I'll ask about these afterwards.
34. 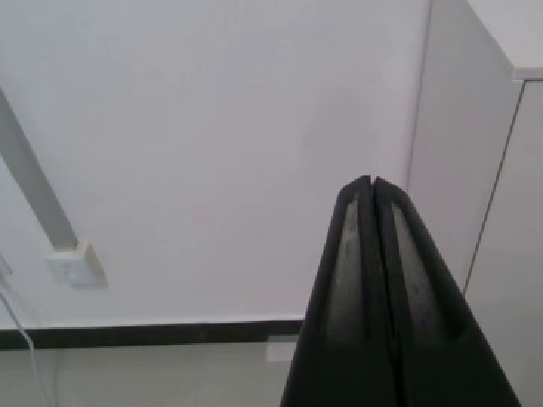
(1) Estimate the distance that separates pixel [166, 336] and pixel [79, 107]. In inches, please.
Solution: They're about 20.1 in apart.
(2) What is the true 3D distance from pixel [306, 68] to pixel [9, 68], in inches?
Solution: That's roughly 13.6 in.
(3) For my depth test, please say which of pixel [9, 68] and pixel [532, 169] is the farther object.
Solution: Pixel [9, 68] is deeper.
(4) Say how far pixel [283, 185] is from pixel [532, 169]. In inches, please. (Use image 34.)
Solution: That's roughly 16.2 in.
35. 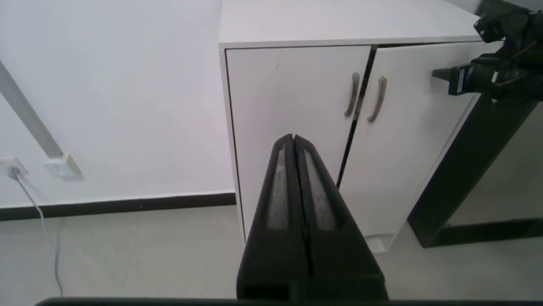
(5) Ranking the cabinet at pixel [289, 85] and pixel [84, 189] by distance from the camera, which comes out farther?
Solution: Pixel [84, 189] is deeper.
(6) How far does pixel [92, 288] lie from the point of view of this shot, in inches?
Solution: I'd say 33.5 in.
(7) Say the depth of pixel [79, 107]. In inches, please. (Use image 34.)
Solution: About 25.0 in.
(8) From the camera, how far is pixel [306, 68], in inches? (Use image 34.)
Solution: Around 22.8 in.
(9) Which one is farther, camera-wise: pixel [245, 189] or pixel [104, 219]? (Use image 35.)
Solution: Pixel [104, 219] is deeper.
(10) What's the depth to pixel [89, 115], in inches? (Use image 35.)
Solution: About 29.3 in from the camera.
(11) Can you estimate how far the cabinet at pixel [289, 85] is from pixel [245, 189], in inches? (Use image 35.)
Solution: Roughly 10.4 in.
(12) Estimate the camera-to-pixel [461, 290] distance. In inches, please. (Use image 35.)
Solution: The camera is 34.4 in from pixel [461, 290].
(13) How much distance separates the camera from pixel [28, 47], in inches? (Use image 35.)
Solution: Its depth is about 24.1 in.
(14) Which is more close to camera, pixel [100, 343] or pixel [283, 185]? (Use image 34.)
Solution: Pixel [283, 185], I think.
